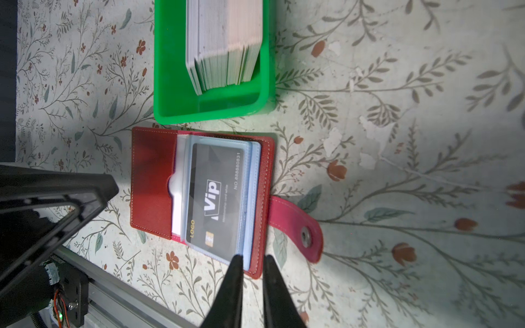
If I pad the canvas so the card holder at (154, 142) ends up centred, which side needs no padding, right or left?

Right.

If someone looks at a mirrored copy of this photo, which side, right or left, should they search for the card holder at (154, 142)?

Right.

